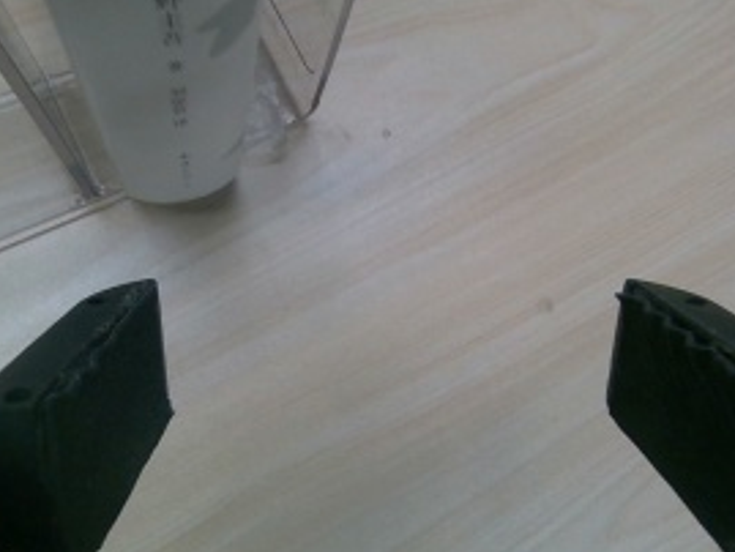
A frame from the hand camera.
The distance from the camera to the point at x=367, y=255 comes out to 206 millimetres.
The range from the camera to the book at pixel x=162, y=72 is 119 millimetres.
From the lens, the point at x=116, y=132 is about 142 millimetres away.
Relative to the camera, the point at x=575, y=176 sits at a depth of 231 millimetres.
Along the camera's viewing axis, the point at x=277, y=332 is 194 millimetres out.
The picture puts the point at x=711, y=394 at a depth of 77 millimetres.
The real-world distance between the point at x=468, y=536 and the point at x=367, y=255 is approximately 99 millimetres.
